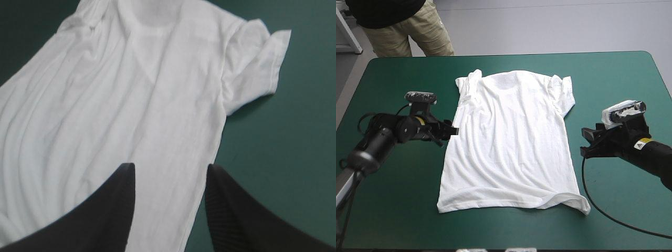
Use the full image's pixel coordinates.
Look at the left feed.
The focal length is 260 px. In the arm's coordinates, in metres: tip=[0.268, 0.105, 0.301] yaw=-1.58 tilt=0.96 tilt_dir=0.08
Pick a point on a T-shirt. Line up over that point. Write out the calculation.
T-shirt: pixel (132, 89)
Spot straight below the gripper: (189, 247)
Gap right in the image ~ -0.088 m
Gap up in the image ~ 0.236 m
Image right, in the arm's axes = (cos(yaw), sin(yaw)) = (cos(-1.58), sin(-1.58)) = (-0.009, -1.000)
Image up, in the arm's axes = (-sin(yaw), cos(yaw)) = (1.000, -0.009)
Move = gap right * image right + gap up * image up = -0.088 * (-0.009, -1.000) + 0.236 * (1.000, -0.009) = (0.237, 0.086) m
New position = tip + move = (0.268, 0.105) + (0.237, 0.086) = (0.505, 0.191) m
Distance to move = sqrt(0.237**2 + 0.086**2) = 0.252 m
Lined up to begin with (within 0.02 m)? 0.252 >= 0.02, so no
